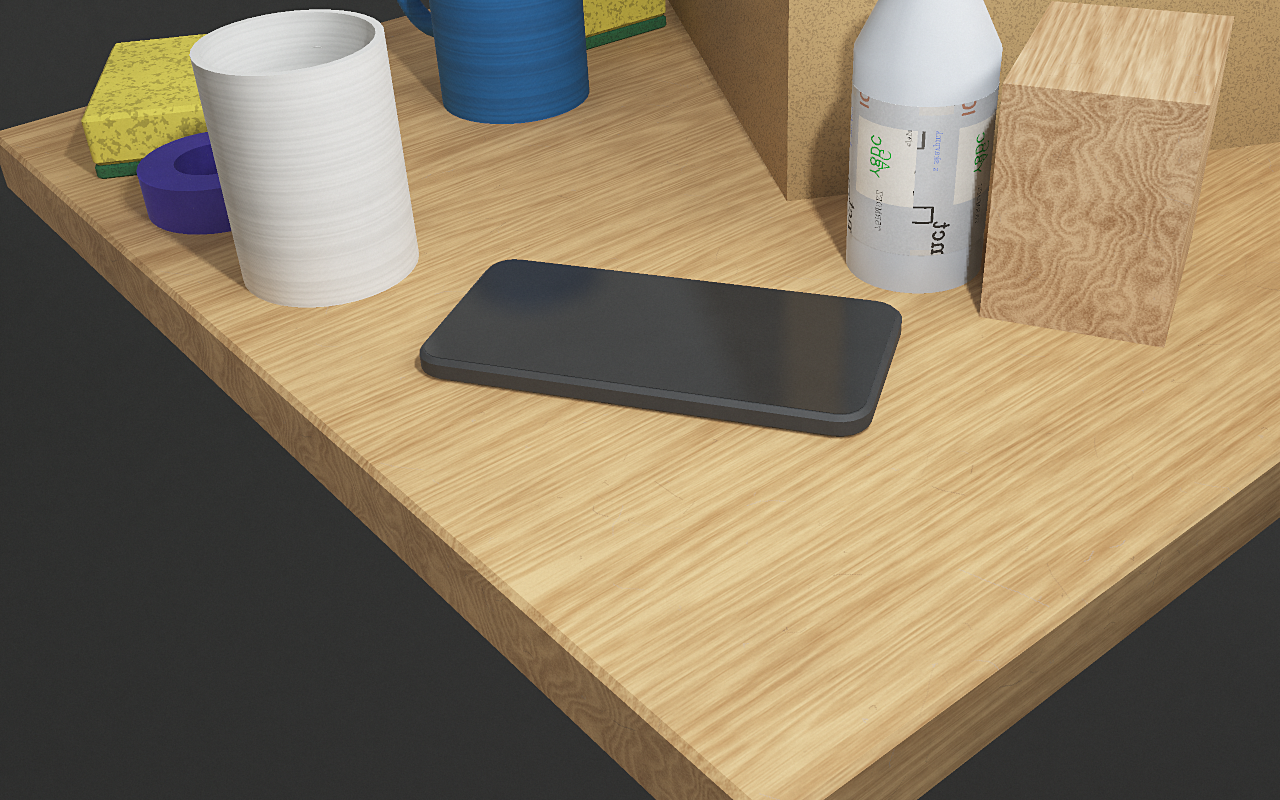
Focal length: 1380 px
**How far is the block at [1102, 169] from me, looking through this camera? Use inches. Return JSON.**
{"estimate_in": 16.7}

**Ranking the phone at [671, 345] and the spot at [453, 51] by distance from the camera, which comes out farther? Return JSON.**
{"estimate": "spot at [453, 51]"}

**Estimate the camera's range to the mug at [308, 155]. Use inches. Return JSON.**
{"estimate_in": 18.4}

